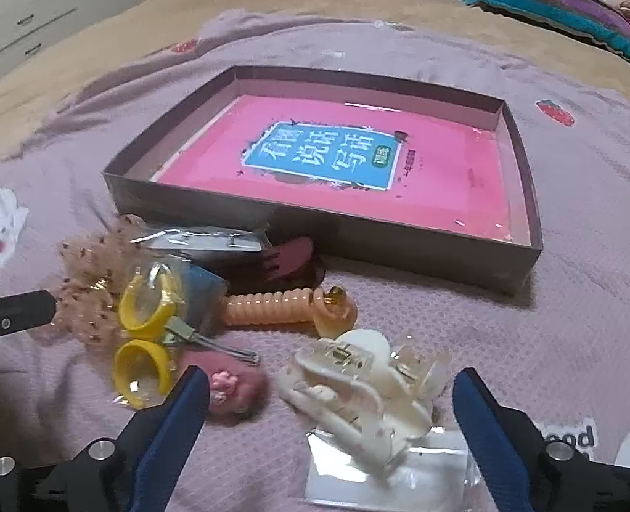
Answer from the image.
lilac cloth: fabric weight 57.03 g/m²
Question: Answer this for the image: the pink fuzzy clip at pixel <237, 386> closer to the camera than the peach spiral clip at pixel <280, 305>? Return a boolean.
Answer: True

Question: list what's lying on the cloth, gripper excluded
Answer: shallow box, dotted bow, yellow-handled scissors, peach spiral piece, dark brown clip, pink fuzzy piece, cream claw clip, clear packets

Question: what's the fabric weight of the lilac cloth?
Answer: The lilac cloth's fabric weight is 57.03 g/m².

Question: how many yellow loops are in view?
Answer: Two

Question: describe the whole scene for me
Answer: A shallow dark box with a pink inside and a blue label with Chinese text sits on a lilac cloth. In front of it is a loose pile of hair accessories, yellow-handled scissors and clear plastic packets. Gripper fingers show at the bottom edge.

